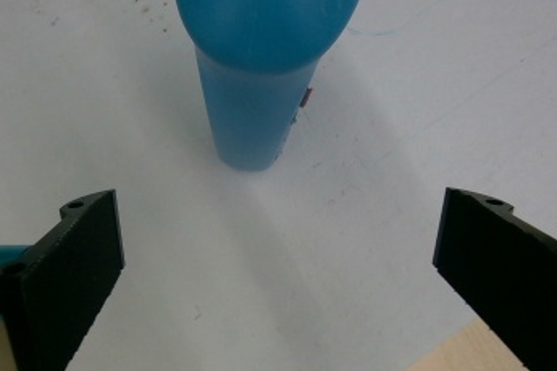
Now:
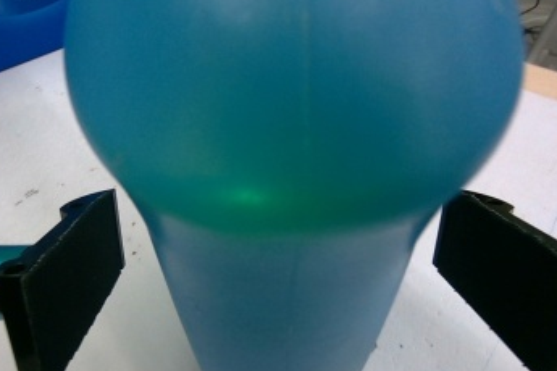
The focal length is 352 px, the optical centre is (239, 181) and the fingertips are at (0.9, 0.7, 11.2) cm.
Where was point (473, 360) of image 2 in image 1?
[378, 152]
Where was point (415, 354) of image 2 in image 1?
[343, 142]
